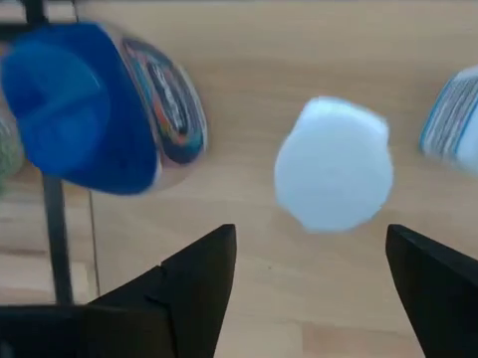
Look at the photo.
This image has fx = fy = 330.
Question: From the camera's view, which side of the white bottle at 334,165 faces away from the blue bottle at 102,97, left or right, so a sideways reach there won't hit the blue bottle at 102,97?
a) left
b) right
Answer: b)

Question: If the gripper visits the blue bottle at 102,97 and then comes home, is the outward part of the trip rightward as seen from the wrist camera?
a) yes
b) no
Answer: b)

